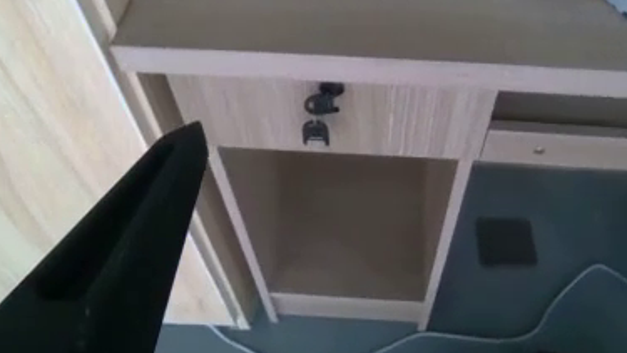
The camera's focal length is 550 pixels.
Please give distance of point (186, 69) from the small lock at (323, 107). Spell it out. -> twelve centimetres
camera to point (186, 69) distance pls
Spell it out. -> forty-seven centimetres
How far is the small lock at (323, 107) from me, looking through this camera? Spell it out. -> forty-nine centimetres
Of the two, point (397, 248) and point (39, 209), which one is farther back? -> point (397, 248)
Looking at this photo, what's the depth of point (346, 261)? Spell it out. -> ninety-eight centimetres
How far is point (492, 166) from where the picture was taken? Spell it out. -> one hundred twenty-three centimetres
